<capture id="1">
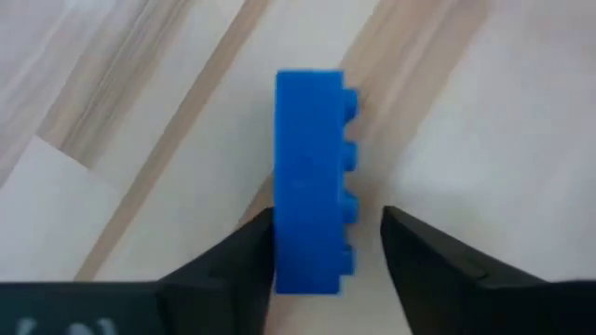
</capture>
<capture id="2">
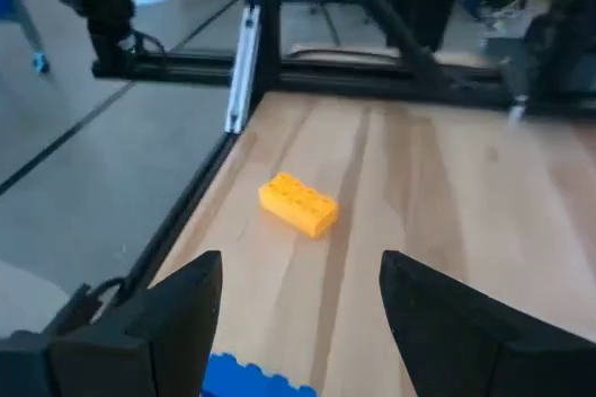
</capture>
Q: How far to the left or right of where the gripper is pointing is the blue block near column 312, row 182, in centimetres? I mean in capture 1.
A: It's 0.8 cm left.
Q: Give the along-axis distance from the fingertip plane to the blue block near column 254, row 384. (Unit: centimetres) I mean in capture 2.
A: Close to 5.1 cm.
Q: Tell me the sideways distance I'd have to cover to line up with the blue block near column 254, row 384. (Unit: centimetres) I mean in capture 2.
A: I'd say 1.7 cm left.
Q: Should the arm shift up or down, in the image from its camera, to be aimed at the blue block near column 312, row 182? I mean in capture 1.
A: Needs to go up.
